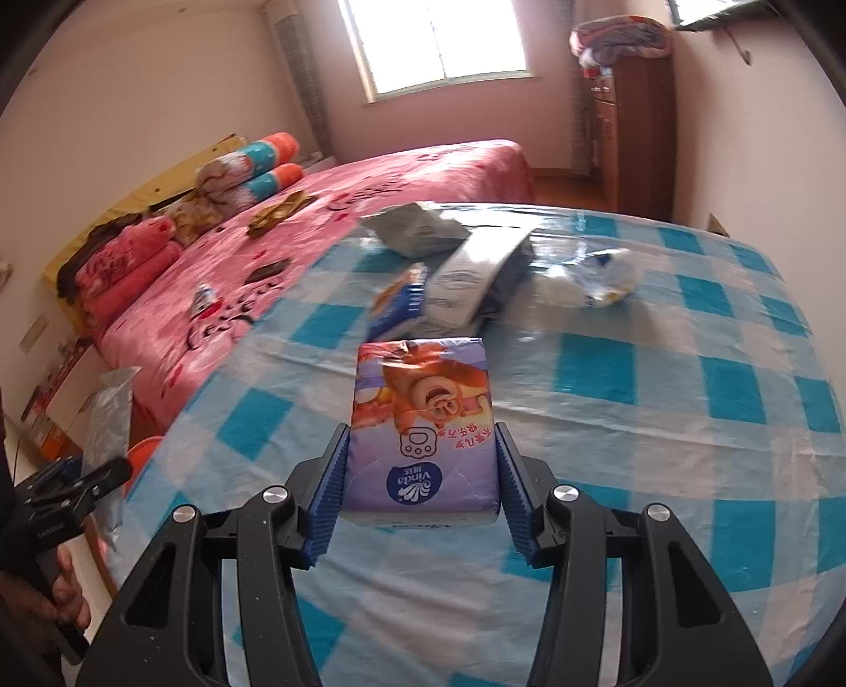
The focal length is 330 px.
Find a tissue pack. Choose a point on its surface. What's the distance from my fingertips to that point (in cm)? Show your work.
Where the fingertips would meet: pixel (428, 440), depth ~ 12.9 cm
Tissue pack: pixel (421, 463), depth ~ 10.2 cm
Ahead = object depth - fingertip depth = 10.2 - 12.9 = -2.7 cm
Right of the fingertips ~ -0.3 cm
Down from the fingertips ~ 0.0 cm
Straight-line distance = sqrt(ahead**2 + right**2 + down**2) = sqrt((-2.7)**2 + (-0.3)**2 + 0.0**2) = 2.7 cm
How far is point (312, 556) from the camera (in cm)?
6.5
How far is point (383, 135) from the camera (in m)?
2.435
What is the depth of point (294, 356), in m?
0.265
